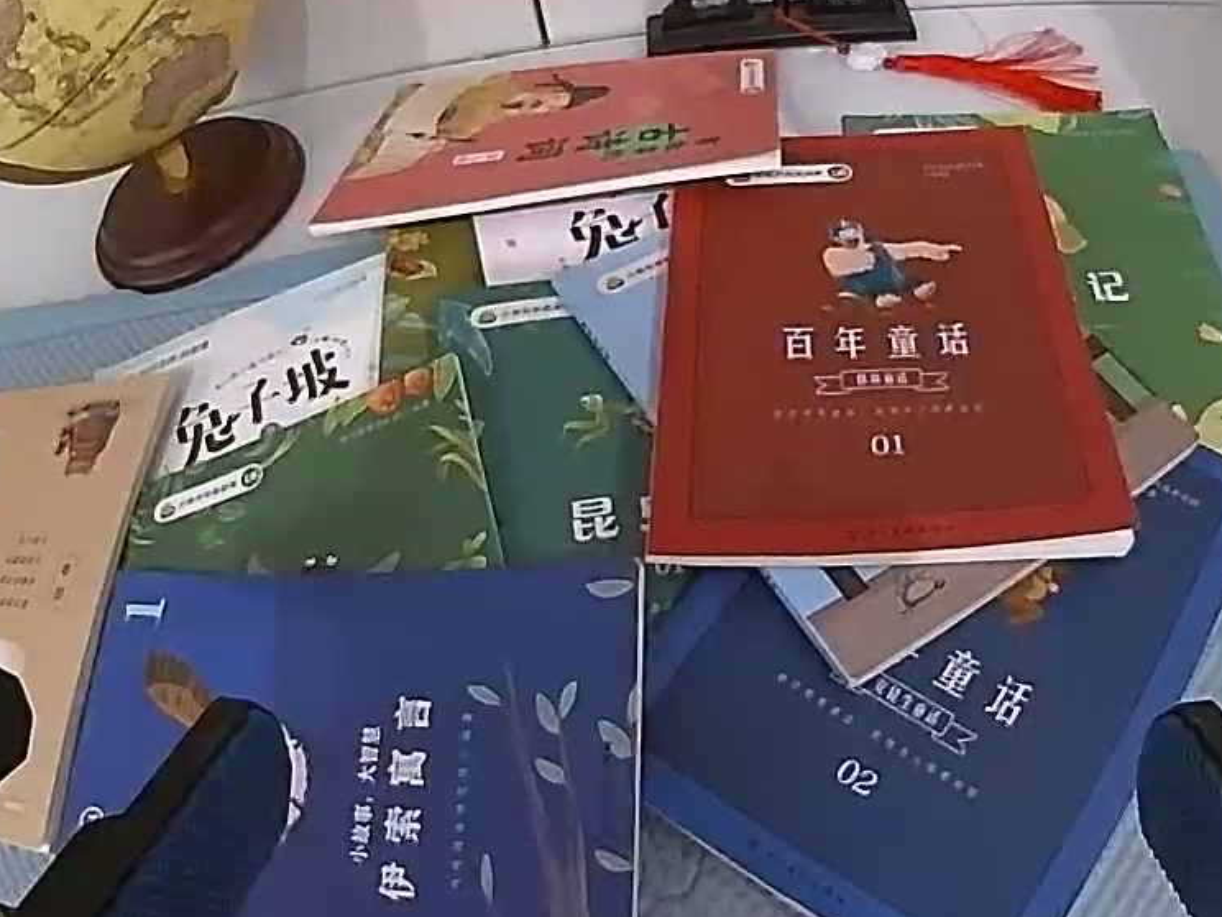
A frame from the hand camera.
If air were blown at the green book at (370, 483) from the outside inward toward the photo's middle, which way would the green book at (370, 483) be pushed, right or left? right
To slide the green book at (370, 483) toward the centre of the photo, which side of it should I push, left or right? left
